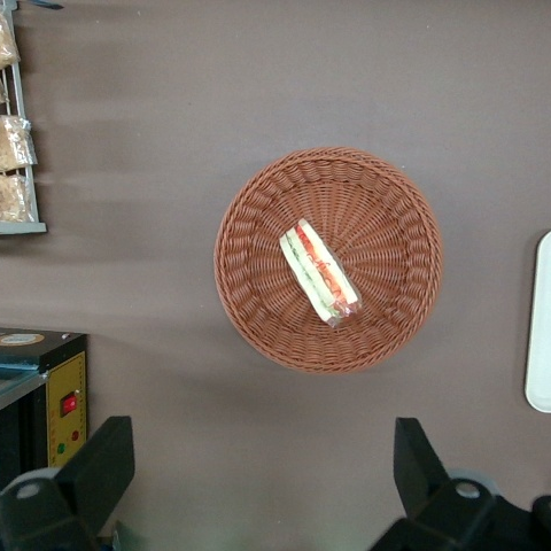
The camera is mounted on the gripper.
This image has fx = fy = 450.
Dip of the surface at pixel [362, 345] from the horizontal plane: 49°
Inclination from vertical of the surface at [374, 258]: 89°
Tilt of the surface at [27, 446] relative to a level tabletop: 24°
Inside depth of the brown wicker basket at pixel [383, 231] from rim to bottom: 1.7 inches
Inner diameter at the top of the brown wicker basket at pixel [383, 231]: 10.9 inches
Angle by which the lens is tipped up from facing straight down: 9°
